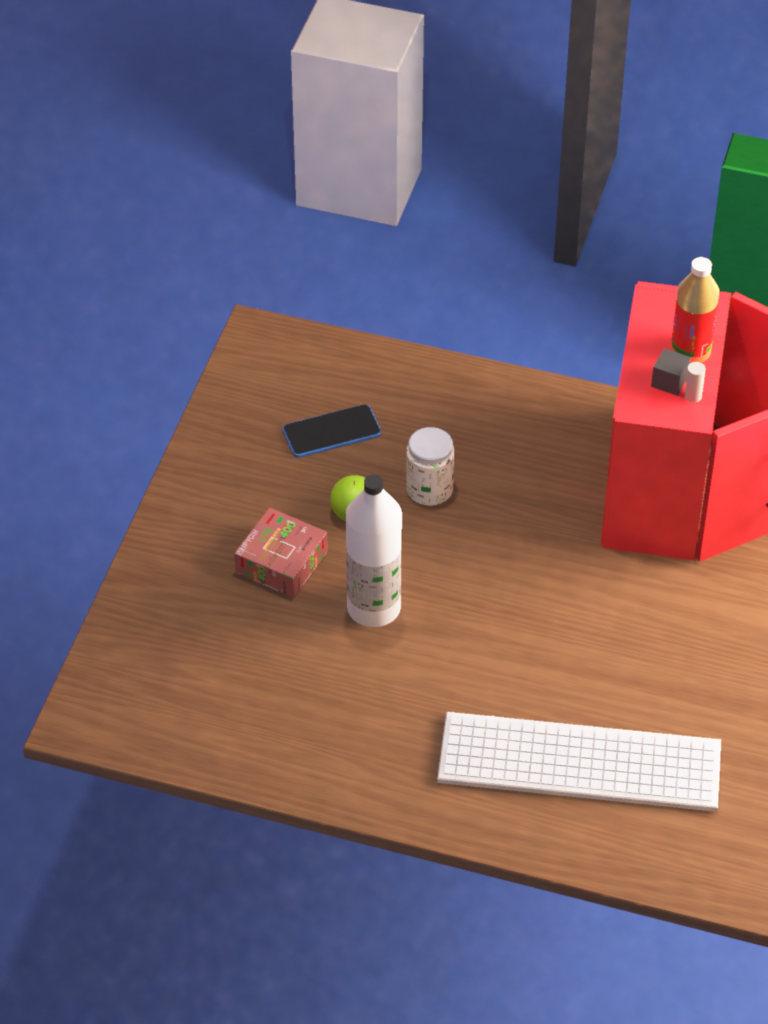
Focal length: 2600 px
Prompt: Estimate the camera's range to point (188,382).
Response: 584 cm

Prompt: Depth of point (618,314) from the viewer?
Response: 598 cm

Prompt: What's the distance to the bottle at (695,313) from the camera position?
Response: 412 cm

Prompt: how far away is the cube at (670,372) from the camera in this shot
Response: 413 cm

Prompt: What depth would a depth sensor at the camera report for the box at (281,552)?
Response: 429 cm

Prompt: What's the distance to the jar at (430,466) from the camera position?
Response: 435 cm

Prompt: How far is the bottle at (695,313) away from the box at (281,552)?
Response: 78 cm

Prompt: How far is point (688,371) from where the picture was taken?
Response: 411 cm

